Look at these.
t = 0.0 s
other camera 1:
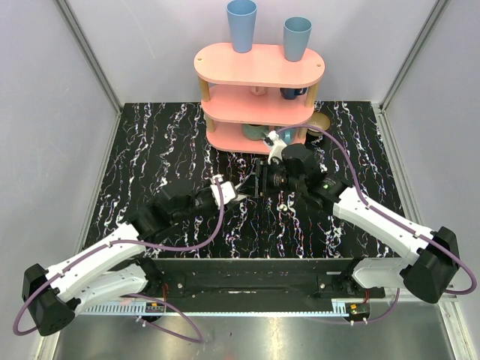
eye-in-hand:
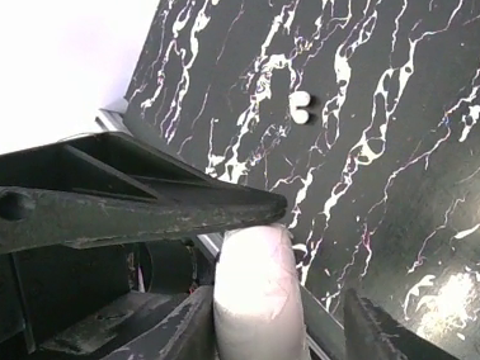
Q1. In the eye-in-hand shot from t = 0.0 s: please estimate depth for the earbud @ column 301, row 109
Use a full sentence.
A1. The earbud @ column 301, row 109 has a depth from the camera of 0.456 meters.

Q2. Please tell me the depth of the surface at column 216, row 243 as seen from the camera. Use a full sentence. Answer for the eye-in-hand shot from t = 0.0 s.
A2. From where the picture was taken, the surface at column 216, row 243 is about 0.521 meters away.

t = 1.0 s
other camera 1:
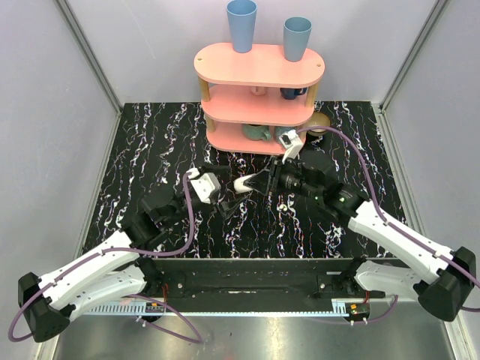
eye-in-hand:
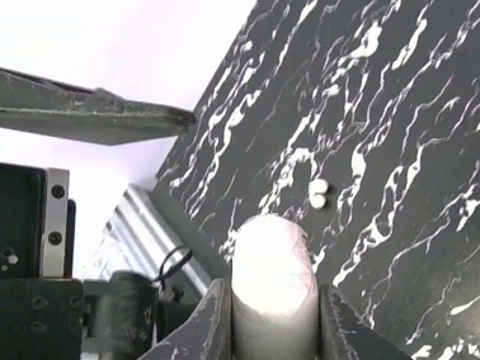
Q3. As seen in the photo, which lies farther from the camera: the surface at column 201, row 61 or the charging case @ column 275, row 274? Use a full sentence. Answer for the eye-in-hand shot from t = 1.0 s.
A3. Seen from the camera, of the surface at column 201, row 61 and the charging case @ column 275, row 274 the further one is the surface at column 201, row 61.

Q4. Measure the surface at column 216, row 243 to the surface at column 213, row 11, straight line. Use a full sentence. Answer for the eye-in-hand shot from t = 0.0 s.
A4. The vector from the surface at column 216, row 243 to the surface at column 213, row 11 has a length of 0.256 meters.

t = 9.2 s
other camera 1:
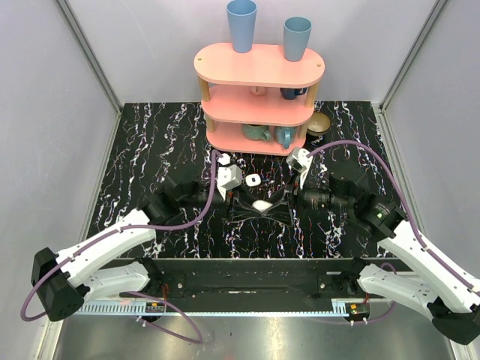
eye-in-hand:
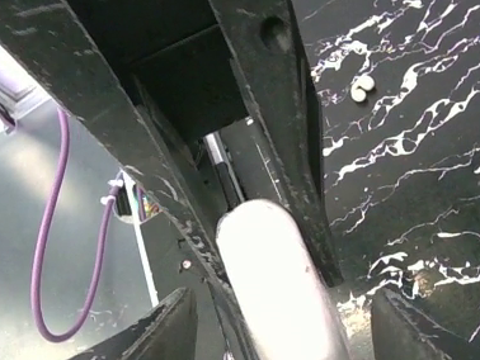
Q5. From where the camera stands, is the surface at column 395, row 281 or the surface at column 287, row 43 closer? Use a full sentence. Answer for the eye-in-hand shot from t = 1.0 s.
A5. Between the surface at column 287, row 43 and the surface at column 395, row 281, the nearer to the camera turns out to be the surface at column 395, row 281.

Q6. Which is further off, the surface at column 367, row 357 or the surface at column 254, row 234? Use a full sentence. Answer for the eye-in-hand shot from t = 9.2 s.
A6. Comparing the surface at column 367, row 357 with the surface at column 254, row 234, the object at greater depth is the surface at column 367, row 357.

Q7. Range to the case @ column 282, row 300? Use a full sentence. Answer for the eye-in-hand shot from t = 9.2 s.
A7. The camera sees the case @ column 282, row 300 at a depth of 0.133 meters.

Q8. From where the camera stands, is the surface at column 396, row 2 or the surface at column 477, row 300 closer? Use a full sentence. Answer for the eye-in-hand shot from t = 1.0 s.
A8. Of the surface at column 396, row 2 and the surface at column 477, row 300, the lower depth value goes to the surface at column 477, row 300.

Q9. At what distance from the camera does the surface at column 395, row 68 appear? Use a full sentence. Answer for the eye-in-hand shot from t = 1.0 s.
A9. The depth of the surface at column 395, row 68 is 0.495 meters.

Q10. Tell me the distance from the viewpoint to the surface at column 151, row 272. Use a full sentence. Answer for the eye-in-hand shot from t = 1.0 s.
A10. The photo places the surface at column 151, row 272 at a depth of 0.682 meters.

